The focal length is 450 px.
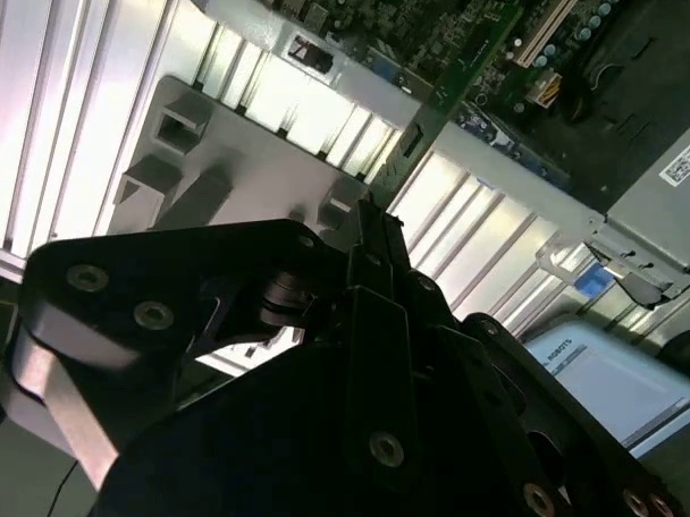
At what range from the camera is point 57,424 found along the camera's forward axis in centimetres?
7.9

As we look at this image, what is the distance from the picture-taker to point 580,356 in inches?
18.44

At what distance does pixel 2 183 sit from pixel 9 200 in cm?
1.8

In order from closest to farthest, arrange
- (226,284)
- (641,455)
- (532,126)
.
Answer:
1. (226,284)
2. (532,126)
3. (641,455)

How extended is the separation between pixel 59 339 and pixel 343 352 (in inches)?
1.87

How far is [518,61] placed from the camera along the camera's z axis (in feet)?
1.059

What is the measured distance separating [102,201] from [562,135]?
40.7 centimetres

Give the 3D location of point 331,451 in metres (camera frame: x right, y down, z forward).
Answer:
(-0.002, 0.029, 0.068)

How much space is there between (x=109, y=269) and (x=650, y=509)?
4.21 inches

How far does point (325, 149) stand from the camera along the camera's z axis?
398 millimetres

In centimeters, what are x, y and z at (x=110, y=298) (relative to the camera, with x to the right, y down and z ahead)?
(-3.8, 0.7, 7.2)

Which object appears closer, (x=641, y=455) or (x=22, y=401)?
(x=22, y=401)

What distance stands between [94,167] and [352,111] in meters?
0.245

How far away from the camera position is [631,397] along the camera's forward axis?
1.644 ft

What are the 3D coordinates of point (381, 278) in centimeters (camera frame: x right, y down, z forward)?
(1.0, 0.5, 12.1)

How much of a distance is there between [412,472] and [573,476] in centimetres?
5.2

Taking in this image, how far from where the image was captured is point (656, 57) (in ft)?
0.860

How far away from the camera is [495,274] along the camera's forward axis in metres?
0.456

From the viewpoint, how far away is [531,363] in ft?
0.381

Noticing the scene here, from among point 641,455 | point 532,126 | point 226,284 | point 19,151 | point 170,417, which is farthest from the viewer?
point 641,455

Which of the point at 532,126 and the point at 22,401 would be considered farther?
the point at 532,126

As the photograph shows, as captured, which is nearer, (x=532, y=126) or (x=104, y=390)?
(x=104, y=390)

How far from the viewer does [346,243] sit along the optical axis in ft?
0.480
